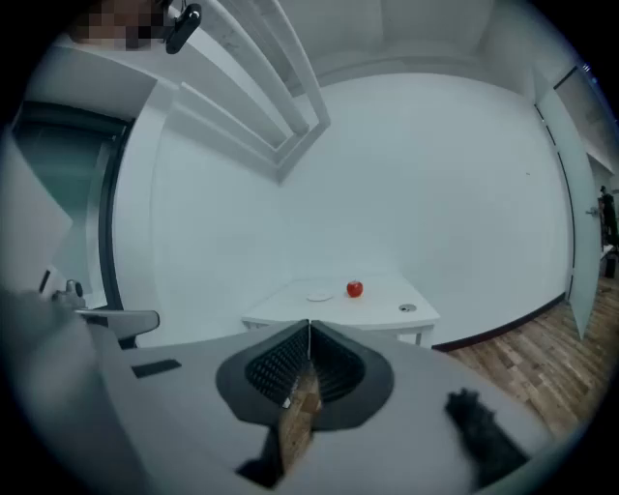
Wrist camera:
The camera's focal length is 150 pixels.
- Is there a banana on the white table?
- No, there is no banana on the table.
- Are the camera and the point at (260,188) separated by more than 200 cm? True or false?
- false
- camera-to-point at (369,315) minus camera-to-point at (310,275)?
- Something like -61.8 cm.
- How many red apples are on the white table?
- There is one red apple on the table.
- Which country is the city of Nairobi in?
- Nairobi is in Kenya.
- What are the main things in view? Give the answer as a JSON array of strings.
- ["white table", "red fruit", "white plate", "black gripper fingers", "open door", "wooden floor", "white walls"]
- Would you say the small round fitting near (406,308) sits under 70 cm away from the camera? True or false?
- true
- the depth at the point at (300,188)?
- Roughly 110.7 cm.
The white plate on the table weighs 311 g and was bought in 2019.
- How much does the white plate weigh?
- 311 g
